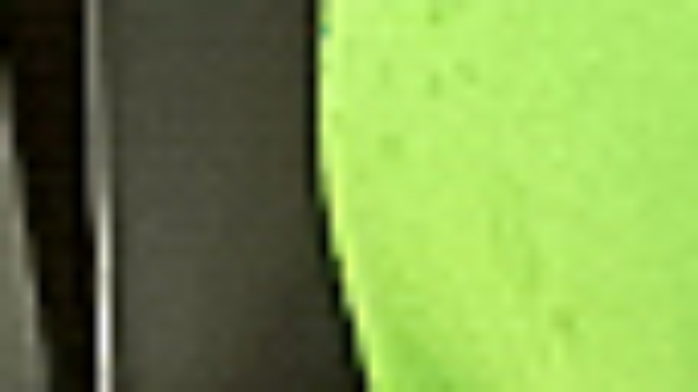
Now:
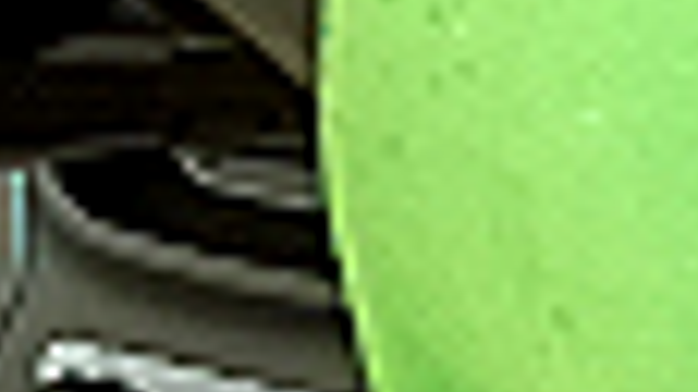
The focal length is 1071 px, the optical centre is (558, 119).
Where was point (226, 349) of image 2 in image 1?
out of view
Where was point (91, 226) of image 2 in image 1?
out of view
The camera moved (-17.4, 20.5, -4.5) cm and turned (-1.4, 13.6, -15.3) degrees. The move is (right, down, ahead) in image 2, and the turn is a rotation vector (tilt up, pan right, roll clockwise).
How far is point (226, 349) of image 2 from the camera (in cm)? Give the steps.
In image 1: out of view, so can't triangulate
Depth ≈ 42.0 cm
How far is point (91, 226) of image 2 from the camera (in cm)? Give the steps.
In image 1: out of view, so can't triangulate
Depth ≈ 41.0 cm
